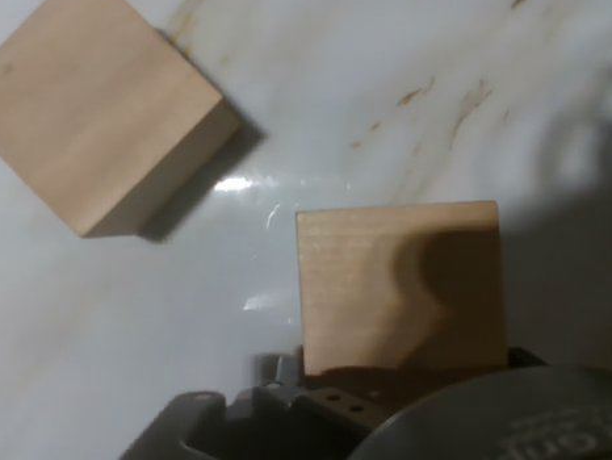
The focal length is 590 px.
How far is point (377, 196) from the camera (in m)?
0.23
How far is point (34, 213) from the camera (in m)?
0.24
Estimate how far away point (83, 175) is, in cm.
17.8
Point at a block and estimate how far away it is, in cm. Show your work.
Pixel: (87, 103)
Edges: (26, 181), (164, 41)
Apparent span = √((164 − 26)² + (181 − 41)²) = 197 px
Real span ≈ 5.9 cm
Depth = focal length × real span ÷ apparent span = 590 × 5.9 ÷ 197 = 17.7 cm
